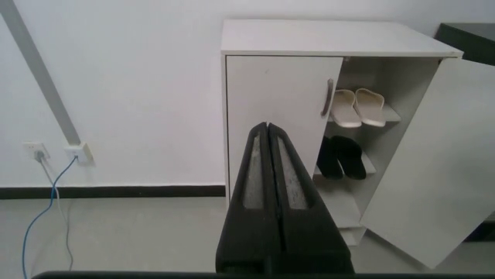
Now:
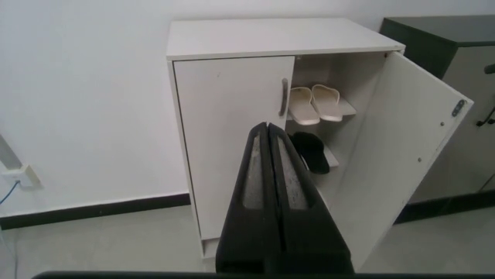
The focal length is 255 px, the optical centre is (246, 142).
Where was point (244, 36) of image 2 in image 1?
[294, 36]
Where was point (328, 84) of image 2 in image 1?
[373, 89]
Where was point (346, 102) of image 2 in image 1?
[390, 108]
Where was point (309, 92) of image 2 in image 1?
[353, 95]
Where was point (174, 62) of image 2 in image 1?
[227, 56]
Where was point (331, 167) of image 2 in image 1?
[368, 174]
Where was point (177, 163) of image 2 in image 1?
[214, 155]
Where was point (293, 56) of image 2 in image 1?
[341, 58]
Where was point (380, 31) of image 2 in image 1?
[435, 36]
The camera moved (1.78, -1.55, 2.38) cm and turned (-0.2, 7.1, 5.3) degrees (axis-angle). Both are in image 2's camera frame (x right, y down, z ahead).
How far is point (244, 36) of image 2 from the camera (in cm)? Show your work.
In image 1: (294, 36)
Lens distortion: small
Corrected for the turn = (294, 36) rotated by (0.2, -7.1, -5.3) degrees = (252, 34)
Shift in x = 252 - 244 = 8 px, too small to triangulate
Depth by eye ≈ 53.9 cm
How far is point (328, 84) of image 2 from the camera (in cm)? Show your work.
In image 1: (373, 89)
Lens distortion: small
Corrected for the turn = (373, 89) rotated by (0.2, -7.1, -5.3) degrees = (331, 81)
Shift in x = 331 - 328 = 3 px, too small to triangulate
Depth by eye ≈ 85.2 cm
